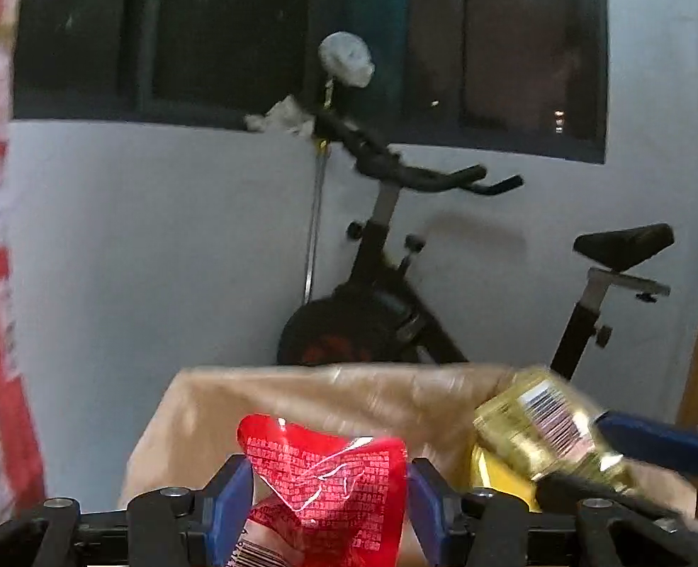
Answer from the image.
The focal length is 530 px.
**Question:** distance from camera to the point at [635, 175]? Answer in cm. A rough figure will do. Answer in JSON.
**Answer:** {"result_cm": 125}

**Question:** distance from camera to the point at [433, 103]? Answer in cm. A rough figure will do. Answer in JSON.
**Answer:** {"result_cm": 170}

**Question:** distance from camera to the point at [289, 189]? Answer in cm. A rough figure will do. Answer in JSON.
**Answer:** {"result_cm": 166}

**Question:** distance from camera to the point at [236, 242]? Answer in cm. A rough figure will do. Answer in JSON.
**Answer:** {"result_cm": 148}

